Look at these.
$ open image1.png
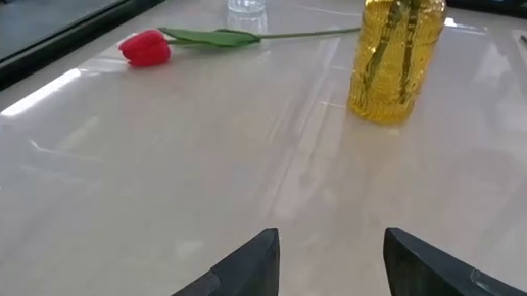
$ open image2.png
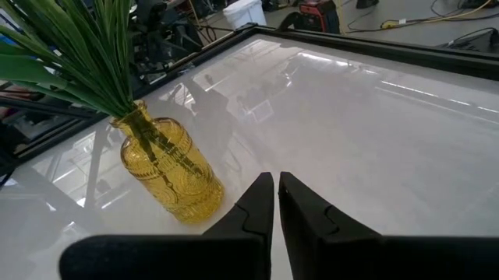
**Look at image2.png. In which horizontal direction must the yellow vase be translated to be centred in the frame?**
right

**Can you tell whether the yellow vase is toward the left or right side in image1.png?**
right

